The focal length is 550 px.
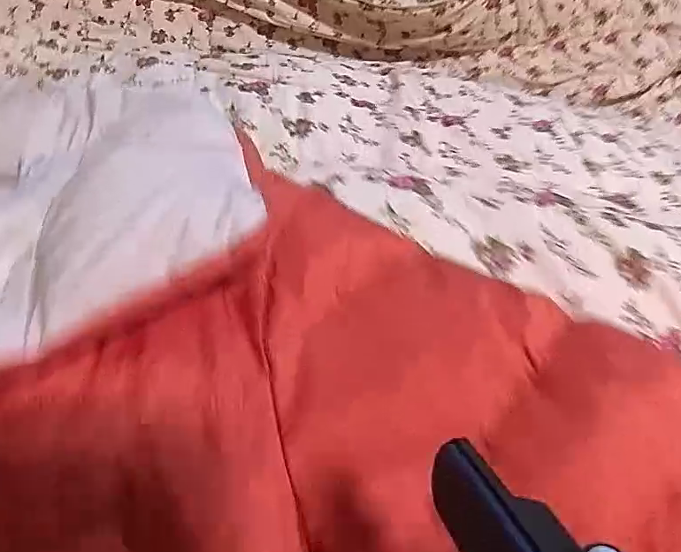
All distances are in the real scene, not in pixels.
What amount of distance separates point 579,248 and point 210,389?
237 millimetres

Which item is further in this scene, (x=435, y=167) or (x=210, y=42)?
(x=210, y=42)

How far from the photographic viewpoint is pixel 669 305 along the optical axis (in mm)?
291

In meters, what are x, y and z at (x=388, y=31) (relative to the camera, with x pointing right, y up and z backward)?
(0.084, 0.347, -0.727)

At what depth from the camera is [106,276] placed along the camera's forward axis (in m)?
0.188

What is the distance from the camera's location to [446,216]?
308 millimetres

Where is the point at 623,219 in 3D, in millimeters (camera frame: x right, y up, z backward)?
(199, 39, -339)

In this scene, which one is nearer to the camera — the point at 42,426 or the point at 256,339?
the point at 42,426

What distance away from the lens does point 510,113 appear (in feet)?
1.742

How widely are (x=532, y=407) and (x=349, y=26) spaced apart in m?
0.694

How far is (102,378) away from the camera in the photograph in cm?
17.8

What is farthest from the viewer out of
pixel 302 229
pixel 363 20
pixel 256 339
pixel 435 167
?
pixel 363 20

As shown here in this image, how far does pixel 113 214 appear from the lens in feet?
0.685

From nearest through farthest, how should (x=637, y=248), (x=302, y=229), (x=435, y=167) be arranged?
(x=302, y=229) → (x=637, y=248) → (x=435, y=167)

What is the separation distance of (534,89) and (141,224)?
736 mm

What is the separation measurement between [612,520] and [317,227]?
6.40 inches

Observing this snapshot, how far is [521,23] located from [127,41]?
0.603m

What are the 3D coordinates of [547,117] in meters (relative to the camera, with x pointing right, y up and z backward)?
(0.228, 0.165, -0.538)

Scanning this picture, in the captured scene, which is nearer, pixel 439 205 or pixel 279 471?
pixel 279 471

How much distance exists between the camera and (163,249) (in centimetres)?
19.8

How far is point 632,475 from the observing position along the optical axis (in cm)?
14.7

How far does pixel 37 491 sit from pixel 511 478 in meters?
0.151

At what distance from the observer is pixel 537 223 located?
31.6 centimetres
